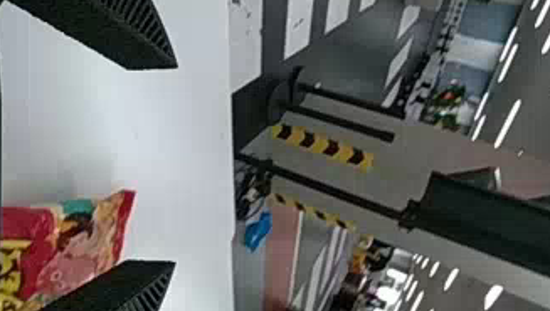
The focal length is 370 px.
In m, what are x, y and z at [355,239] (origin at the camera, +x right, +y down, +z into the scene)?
(2.353, 2.443, 10.376)

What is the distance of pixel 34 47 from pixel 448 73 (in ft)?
51.130

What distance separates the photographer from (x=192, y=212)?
70.3 cm

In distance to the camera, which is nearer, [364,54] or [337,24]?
[337,24]

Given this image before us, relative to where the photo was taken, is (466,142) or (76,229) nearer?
(76,229)

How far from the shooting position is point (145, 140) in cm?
53.0

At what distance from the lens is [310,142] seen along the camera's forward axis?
2.655m

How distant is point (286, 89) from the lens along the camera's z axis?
269.4 centimetres

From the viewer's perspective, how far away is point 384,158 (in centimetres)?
250.8

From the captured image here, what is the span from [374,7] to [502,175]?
269.9 centimetres

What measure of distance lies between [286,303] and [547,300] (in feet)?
11.958

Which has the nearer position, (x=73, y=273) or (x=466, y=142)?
(x=73, y=273)

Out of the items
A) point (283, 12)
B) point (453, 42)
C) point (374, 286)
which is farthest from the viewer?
point (453, 42)

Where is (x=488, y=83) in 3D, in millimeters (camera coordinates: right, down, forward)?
(8175, -2785, 13315)

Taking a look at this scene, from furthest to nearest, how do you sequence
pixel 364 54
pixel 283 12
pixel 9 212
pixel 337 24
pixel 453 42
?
pixel 453 42 → pixel 364 54 → pixel 337 24 → pixel 283 12 → pixel 9 212

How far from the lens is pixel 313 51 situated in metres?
3.038

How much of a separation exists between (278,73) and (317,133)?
52.2cm

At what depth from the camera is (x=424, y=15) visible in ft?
28.134

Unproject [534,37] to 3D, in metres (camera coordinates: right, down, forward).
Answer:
(6.324, -2.893, 8.399)

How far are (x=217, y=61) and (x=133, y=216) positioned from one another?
278 mm

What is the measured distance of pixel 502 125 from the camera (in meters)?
8.199

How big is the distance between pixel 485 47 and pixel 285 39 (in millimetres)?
13534

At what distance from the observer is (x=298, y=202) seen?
2996mm
